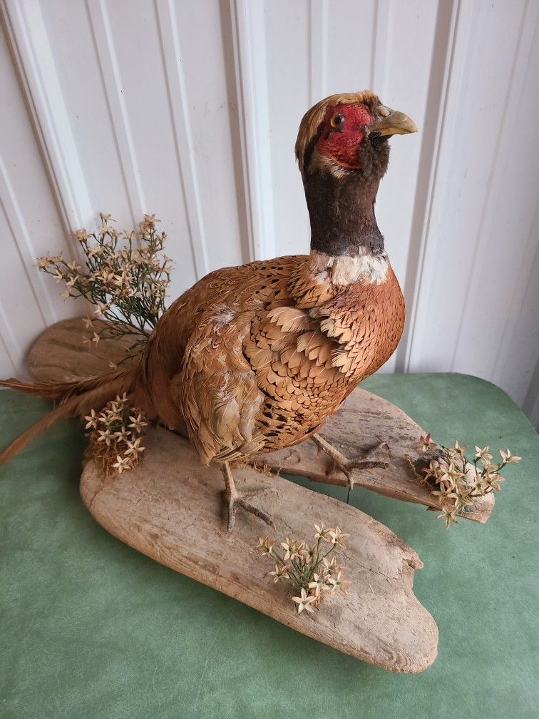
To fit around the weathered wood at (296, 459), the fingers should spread 11.5 centimetres.
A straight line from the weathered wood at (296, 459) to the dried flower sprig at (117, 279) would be 26.1 centimetres long.
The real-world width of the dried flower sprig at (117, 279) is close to 14.7 centimetres.
